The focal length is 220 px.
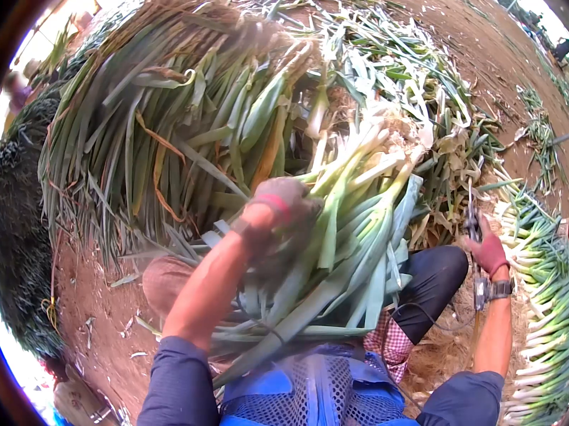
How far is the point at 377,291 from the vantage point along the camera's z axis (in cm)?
38.2

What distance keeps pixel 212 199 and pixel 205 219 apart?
0.057m

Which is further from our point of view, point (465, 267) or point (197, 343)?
point (465, 267)

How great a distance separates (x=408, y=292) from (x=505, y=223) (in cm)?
70.4

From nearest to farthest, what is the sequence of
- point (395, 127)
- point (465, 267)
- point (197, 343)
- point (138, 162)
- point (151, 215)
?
point (197, 343)
point (465, 267)
point (138, 162)
point (151, 215)
point (395, 127)

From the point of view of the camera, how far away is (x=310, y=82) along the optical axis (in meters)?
0.614

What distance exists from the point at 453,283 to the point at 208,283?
461 millimetres

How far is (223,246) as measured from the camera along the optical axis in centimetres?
29.7

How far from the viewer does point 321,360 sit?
23.0 centimetres

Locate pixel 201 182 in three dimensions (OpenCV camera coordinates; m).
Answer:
(-0.200, -0.073, 0.495)

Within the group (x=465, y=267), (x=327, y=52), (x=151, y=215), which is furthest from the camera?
(x=327, y=52)

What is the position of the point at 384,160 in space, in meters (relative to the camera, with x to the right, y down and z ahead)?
(0.240, -0.131, 0.477)

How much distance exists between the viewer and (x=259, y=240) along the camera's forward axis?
316 millimetres

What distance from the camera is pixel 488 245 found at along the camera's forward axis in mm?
295

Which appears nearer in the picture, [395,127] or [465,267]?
[465,267]

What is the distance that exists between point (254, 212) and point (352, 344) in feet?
1.024

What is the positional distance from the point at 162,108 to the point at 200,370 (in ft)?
1.808

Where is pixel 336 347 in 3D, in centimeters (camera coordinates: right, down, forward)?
(9.0, 25.2, 33.9)

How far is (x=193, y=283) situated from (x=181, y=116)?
391 mm

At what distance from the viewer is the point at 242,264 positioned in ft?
1.013

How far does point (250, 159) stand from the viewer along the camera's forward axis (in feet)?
1.743

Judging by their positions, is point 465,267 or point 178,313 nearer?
point 178,313

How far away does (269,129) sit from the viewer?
52.8cm
